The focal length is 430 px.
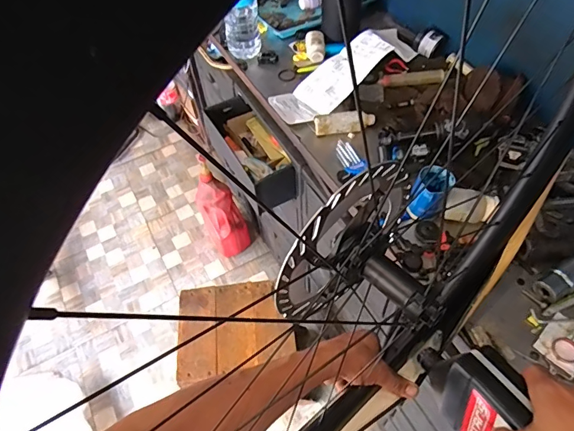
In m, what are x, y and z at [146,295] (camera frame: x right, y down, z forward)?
(-0.532, 0.303, 1.611)

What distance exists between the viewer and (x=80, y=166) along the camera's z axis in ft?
0.350

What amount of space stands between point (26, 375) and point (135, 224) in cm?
67.2

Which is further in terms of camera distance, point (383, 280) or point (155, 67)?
point (383, 280)

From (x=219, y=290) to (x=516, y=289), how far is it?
2.500 ft

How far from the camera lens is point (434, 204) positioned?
69.4 centimetres

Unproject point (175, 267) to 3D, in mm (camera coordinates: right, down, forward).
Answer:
(-440, 207, 1688)

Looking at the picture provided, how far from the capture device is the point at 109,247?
174.2cm

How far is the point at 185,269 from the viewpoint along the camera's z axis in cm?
168.7

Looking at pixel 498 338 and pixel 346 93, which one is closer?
pixel 498 338

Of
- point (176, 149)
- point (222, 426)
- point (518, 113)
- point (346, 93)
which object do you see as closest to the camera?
point (222, 426)

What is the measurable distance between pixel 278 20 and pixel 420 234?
27.48 inches

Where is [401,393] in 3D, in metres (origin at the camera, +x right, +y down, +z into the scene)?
(0.144, 0.225, 0.544)

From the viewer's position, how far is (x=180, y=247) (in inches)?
68.39

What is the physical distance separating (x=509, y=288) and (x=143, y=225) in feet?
4.880

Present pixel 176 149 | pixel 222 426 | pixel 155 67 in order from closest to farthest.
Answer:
1. pixel 155 67
2. pixel 222 426
3. pixel 176 149

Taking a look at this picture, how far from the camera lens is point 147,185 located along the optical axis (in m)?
1.928

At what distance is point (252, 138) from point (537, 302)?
80.6cm

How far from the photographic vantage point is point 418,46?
0.944 meters

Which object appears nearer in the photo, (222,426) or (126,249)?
(222,426)

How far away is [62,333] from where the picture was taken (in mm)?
1535

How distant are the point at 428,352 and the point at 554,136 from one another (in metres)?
0.288

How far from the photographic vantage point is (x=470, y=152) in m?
0.795
